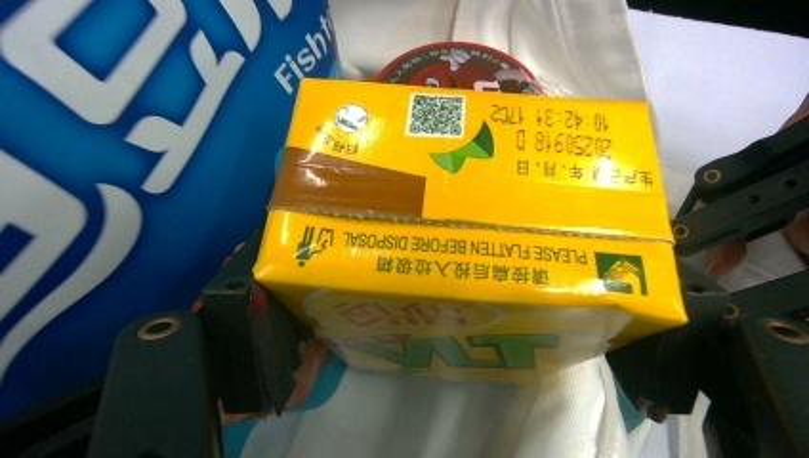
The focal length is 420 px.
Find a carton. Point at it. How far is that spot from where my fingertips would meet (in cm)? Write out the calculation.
Where the fingertips would meet: at (440, 256), depth ≈ 11.4 cm
Carton: at (468, 281), depth ≈ 6.6 cm
Ahead = object depth - fingertip depth = 6.6 - 11.4 = -4.8 cm
Right of the fingertips ≈ 0.1 cm
Down from the fingertips ≈ 0.1 cm
Distance = sqrt(ahead^2 + right^2 + down^2) = sqrt((-4.8)^2 + 0.1^2 + 0.1^2) = 4.8 cm
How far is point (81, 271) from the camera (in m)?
0.061
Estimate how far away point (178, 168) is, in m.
0.072
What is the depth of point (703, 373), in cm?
7.2
